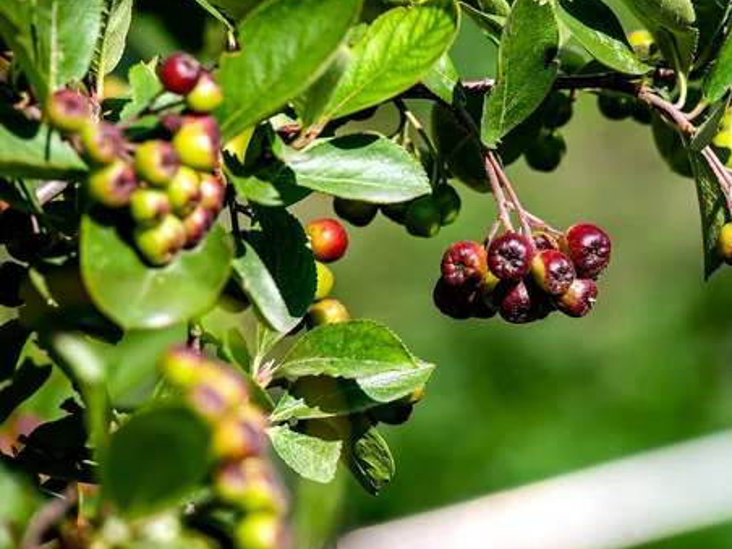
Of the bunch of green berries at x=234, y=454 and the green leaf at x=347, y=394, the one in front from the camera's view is the bunch of green berries.
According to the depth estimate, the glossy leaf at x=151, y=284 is 33.7cm from the camera.
